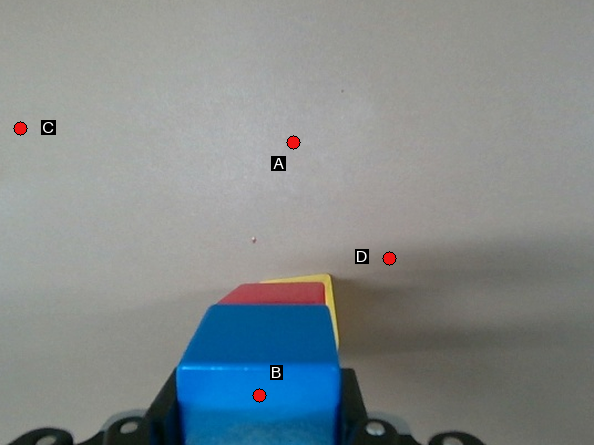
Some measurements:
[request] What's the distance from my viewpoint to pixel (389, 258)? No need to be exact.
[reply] Around 279 millimeters.
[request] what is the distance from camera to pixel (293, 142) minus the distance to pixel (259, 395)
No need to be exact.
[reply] 163 millimeters farther.
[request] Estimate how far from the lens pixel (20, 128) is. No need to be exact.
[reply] Around 302 millimeters.
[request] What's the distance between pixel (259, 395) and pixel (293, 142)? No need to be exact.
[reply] My estimate is 192 millimeters.
